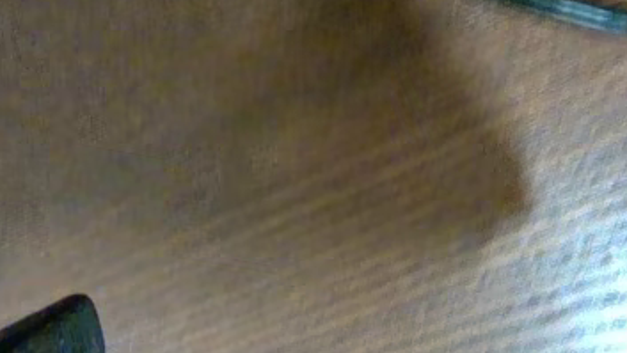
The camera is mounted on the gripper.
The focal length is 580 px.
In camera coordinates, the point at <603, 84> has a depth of 11.8 cm.
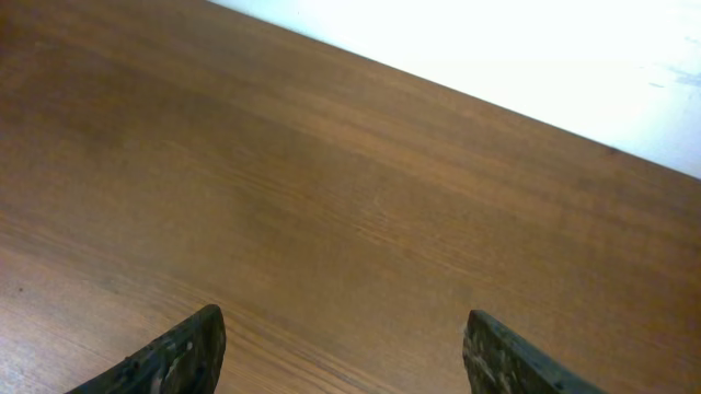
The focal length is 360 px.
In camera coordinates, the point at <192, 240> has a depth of 42.8 cm.
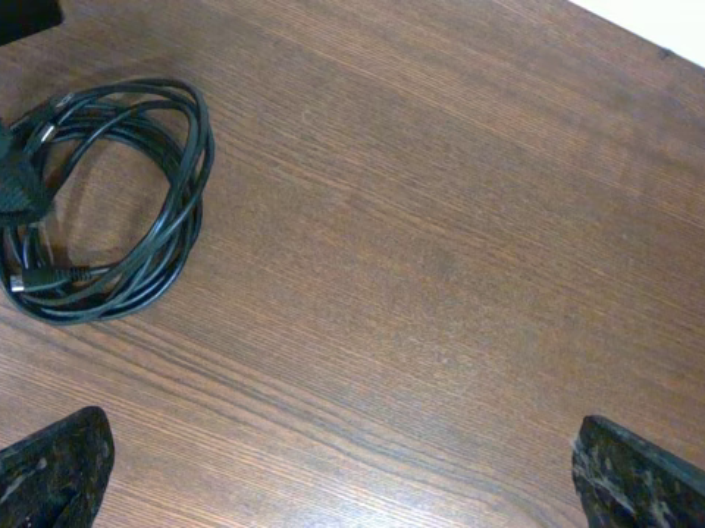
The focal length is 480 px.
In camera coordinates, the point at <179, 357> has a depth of 32.3 cm.
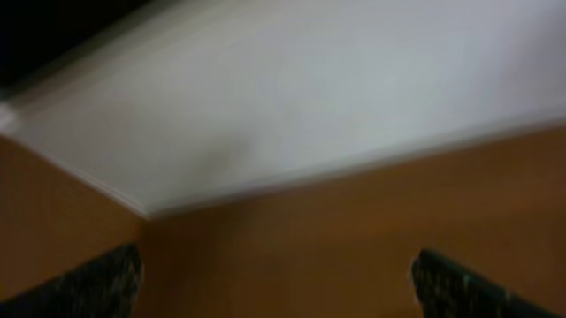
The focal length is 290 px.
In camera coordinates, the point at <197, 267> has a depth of 62.6 cm.
